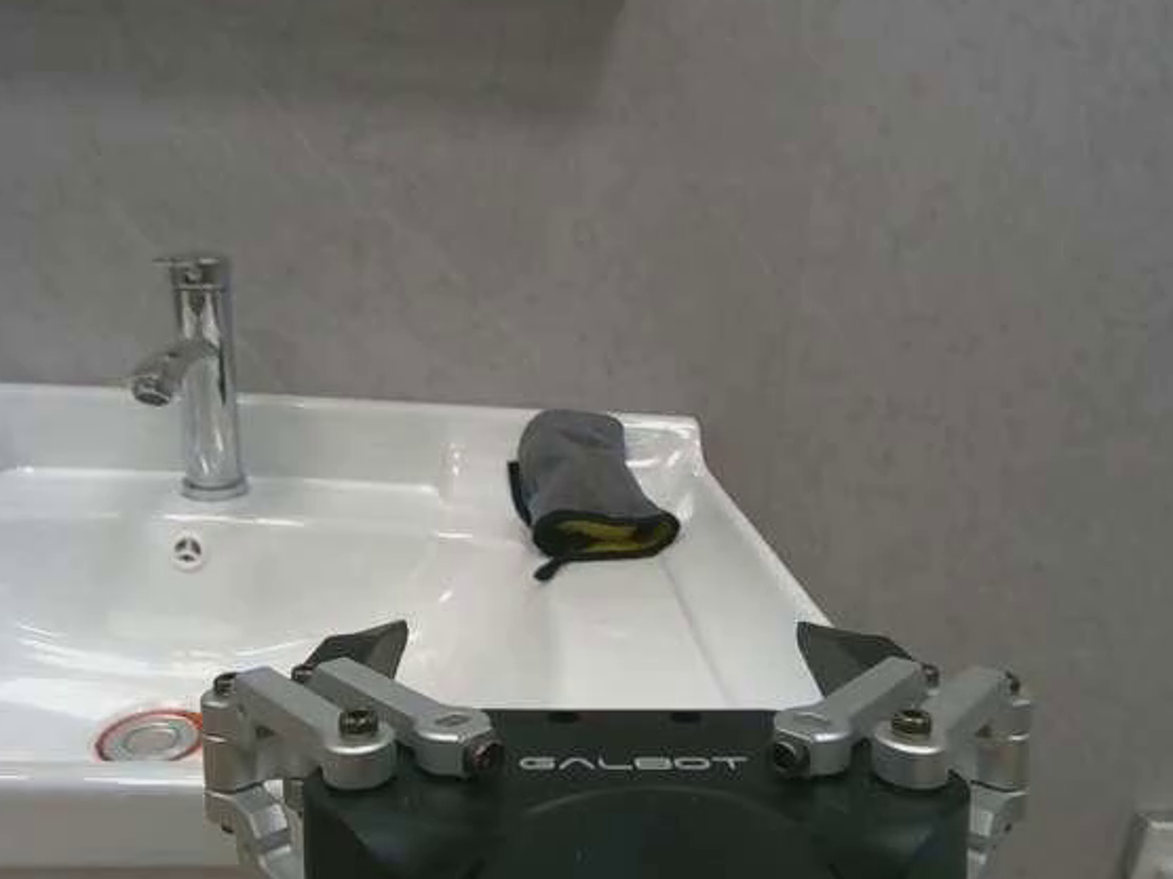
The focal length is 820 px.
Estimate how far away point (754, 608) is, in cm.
45.2
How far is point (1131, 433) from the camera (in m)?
0.76
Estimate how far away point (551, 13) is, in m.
0.64
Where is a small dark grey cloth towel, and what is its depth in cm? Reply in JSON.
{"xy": [589, 490], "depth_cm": 59.2}
